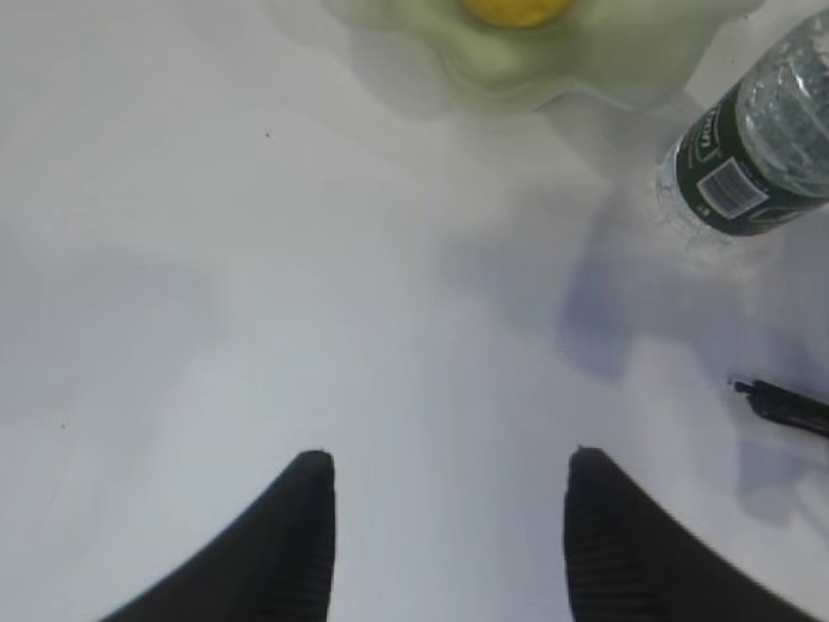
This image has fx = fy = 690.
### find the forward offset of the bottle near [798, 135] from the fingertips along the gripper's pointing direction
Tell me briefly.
Estimated 14.4 centimeters.

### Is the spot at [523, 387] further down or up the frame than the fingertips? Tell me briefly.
The spot at [523, 387] is further up in the frame.

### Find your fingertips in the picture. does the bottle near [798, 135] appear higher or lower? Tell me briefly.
In the picture, the bottle near [798, 135] appears higher than the fingertips.

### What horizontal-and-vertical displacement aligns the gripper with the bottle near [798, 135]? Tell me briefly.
Jog 11.9 centimeters right and 4.5 centimeters up.

